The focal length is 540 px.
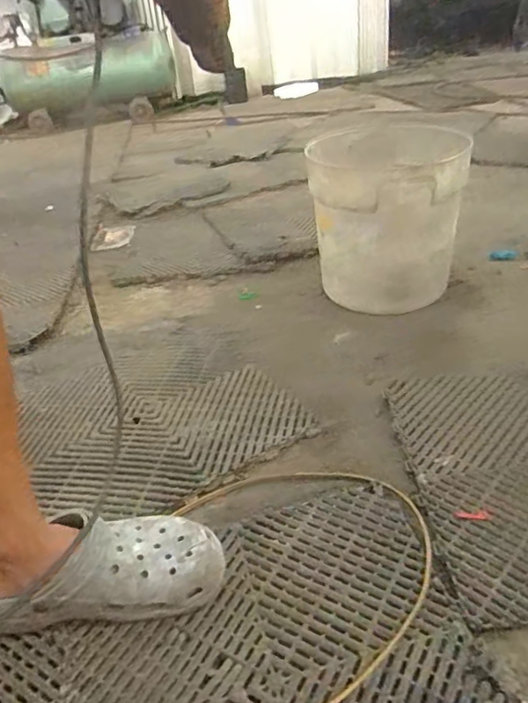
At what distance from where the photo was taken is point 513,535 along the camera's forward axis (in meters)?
0.632

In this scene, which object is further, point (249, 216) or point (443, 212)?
point (249, 216)

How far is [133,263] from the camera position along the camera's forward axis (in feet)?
4.747

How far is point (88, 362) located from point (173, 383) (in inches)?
9.06

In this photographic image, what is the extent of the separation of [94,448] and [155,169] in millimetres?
1718

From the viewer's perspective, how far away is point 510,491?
675mm

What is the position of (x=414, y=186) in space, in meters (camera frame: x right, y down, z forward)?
(0.265, -0.291, 0.961)

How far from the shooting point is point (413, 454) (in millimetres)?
760

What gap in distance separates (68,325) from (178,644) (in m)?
0.815

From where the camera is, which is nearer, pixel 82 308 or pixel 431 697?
pixel 431 697

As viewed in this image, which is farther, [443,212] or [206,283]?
[206,283]

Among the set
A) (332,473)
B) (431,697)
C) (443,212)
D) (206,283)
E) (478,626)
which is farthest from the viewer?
(206,283)

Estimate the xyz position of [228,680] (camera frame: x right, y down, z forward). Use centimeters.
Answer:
(-3.5, 32.2, 53.3)

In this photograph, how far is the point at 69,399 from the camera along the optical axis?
0.970m

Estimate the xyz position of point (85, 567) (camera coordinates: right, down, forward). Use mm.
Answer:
(-181, 219, 553)

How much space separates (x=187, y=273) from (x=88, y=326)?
289 millimetres

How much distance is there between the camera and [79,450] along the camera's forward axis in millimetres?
826

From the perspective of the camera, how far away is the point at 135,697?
1.738 feet

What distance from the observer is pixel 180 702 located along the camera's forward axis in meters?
0.518

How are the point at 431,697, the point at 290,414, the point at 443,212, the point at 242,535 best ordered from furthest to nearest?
the point at 443,212, the point at 290,414, the point at 242,535, the point at 431,697

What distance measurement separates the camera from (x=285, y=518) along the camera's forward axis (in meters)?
0.683

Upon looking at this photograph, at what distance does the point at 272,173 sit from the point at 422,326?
44.08 inches

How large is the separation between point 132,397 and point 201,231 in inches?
32.65
